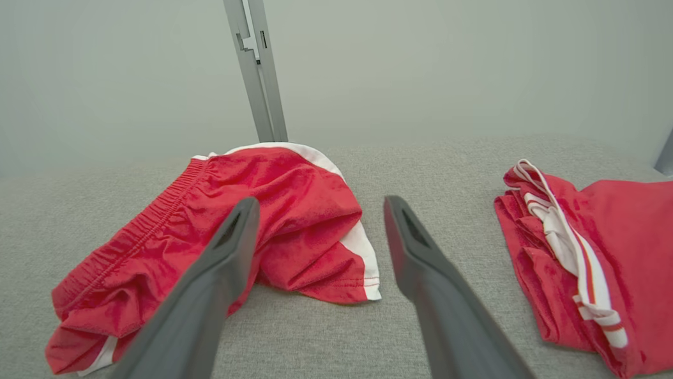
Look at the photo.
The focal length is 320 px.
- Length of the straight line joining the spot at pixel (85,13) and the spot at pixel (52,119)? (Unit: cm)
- Around 33.4 centimeters, point to point.
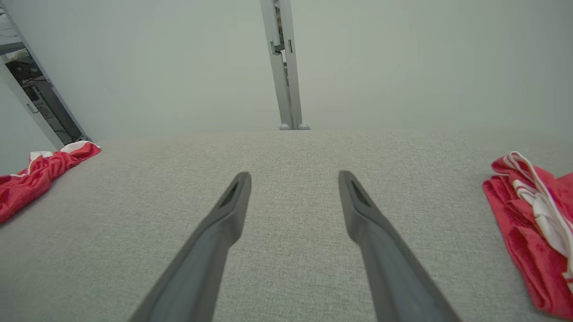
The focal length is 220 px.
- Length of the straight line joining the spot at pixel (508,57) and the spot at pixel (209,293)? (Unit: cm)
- Around 82.1 centimeters, point to point.
